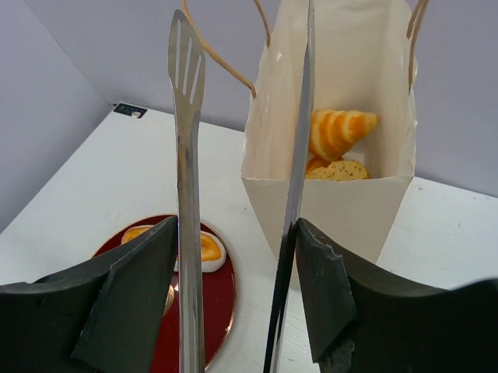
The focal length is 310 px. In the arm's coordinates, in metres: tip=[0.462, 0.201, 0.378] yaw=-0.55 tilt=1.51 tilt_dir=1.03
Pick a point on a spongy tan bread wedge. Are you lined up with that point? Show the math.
Spongy tan bread wedge: at (346, 166)
Spot straight below the gripper: (301, 344)
Offset right in the image ≈ 0.101 m
Offset up in the image ≈ 0.238 m
Image right, in the arm's axes = (cos(yaw), sin(yaw)) = (cos(-0.55), sin(-0.55)) = (0.853, -0.523)
Image up, in the arm's axes = (-sin(yaw), cos(yaw)) = (0.523, 0.853)
Move = offset right · image right + offset up · image up = 0.101 · (0.853, -0.523) + 0.238 · (0.523, 0.853) = (0.211, 0.150) m
New position = tip + move = (0.462, 0.201) + (0.211, 0.150) = (0.673, 0.351) m
Distance to move = √(0.211² + 0.150²) = 0.259 m
Lined up (within 0.02 m)? 0.259 ≥ 0.02, so no
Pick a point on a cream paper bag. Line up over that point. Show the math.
Cream paper bag: at (363, 43)
Spot straight below the gripper: (301, 344)
Offset right in the image ≈ 0.131 m
Offset up in the image ≈ 0.308 m
Image right, in the arm's axes = (cos(yaw), sin(yaw)) = (cos(-0.55), sin(-0.55)) = (0.853, -0.523)
Image up, in the arm's axes = (-sin(yaw), cos(yaw)) = (0.523, 0.853)
Move = offset right · image right + offset up · image up = 0.131 · (0.853, -0.523) + 0.308 · (0.523, 0.853) = (0.273, 0.194) m
New position = tip + move = (0.462, 0.201) + (0.273, 0.194) = (0.735, 0.395) m
Distance to move = √(0.273² + 0.194²) = 0.335 m
Lined up already (within 0.02 m)? 0.335 ≥ 0.02, so no
